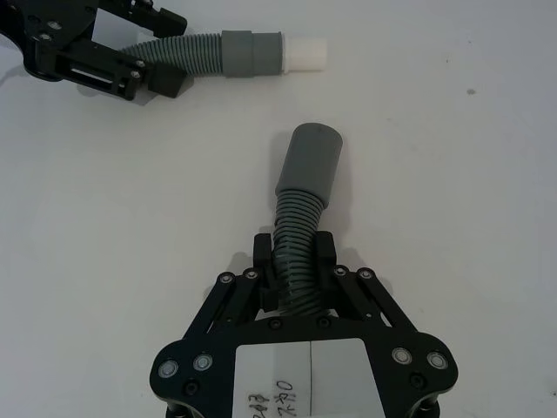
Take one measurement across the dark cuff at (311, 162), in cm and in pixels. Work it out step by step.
Real size ≈ 2.7 cm
Opposite edges: (286, 155), (335, 170)
Size in pixels = √((335 - 286)² + (170 - 155)²) = 51 px
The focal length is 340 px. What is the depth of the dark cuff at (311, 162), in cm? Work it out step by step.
Distance = focal length × real size / size in pixels = 340 × 2.7 / 51 = 18.0 cm
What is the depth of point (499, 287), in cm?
17.8
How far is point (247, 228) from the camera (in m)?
0.19
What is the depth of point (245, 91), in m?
0.22
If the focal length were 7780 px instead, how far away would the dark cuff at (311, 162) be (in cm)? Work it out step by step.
Distance = focal length × real size / size in pixels = 7780 × 2.7 / 51 = 411.9 cm
